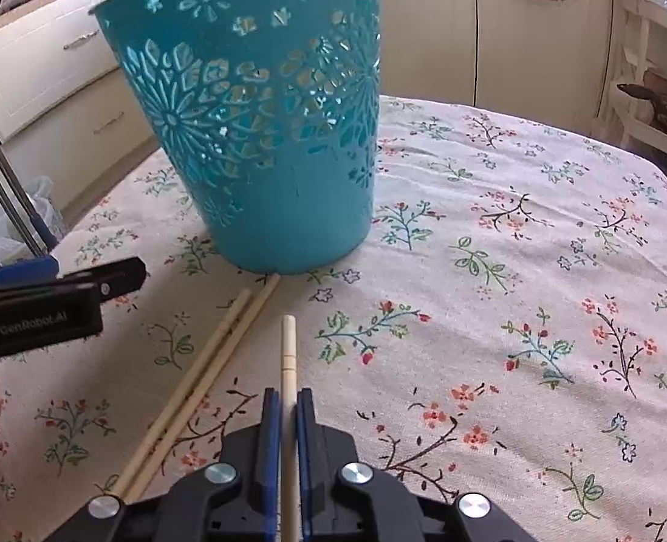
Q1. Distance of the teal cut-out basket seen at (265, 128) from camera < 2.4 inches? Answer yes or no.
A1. no

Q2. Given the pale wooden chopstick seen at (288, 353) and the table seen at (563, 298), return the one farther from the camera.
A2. table

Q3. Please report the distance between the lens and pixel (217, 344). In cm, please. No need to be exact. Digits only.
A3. 17

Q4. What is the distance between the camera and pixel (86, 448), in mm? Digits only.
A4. 133

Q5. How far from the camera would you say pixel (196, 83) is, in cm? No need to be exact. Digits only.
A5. 12

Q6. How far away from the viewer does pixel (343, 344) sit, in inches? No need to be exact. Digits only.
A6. 7

